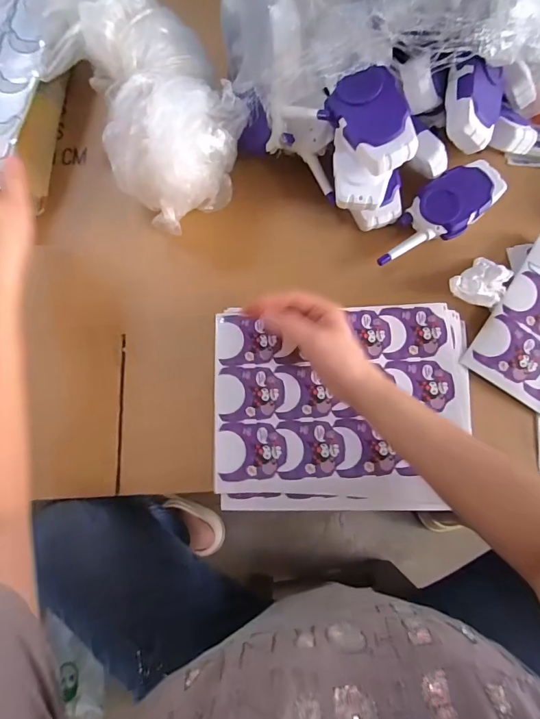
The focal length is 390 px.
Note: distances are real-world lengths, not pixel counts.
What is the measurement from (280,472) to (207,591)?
0.564 ft

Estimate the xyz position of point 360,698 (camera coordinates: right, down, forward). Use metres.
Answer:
(0.048, 0.179, 0.208)

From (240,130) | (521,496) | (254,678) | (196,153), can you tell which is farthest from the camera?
(240,130)

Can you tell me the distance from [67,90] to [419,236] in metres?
0.505

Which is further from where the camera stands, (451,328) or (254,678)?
(451,328)

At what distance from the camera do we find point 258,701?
20.3cm

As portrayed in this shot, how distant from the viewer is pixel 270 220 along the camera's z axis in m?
0.477

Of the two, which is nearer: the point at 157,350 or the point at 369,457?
the point at 369,457

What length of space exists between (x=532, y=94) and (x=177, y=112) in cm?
40.4

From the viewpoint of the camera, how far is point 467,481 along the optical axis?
12.38 inches

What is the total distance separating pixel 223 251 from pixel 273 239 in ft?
0.208

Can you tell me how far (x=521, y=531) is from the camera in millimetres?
291

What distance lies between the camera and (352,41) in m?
0.365

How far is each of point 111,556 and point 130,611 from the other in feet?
0.190

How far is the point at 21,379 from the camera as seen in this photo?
0.346 meters

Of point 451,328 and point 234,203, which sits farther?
point 234,203

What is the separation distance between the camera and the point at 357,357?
0.357m

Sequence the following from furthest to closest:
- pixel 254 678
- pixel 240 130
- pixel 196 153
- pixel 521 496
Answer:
pixel 240 130, pixel 196 153, pixel 521 496, pixel 254 678

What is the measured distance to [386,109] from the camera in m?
0.375

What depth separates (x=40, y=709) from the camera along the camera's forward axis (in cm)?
21.4

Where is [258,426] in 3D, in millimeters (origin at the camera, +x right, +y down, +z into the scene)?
(-13, 72, 416)

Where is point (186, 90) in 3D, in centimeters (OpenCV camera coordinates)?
(-8.3, -26.7, 38.8)

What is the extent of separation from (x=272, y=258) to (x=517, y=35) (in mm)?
298
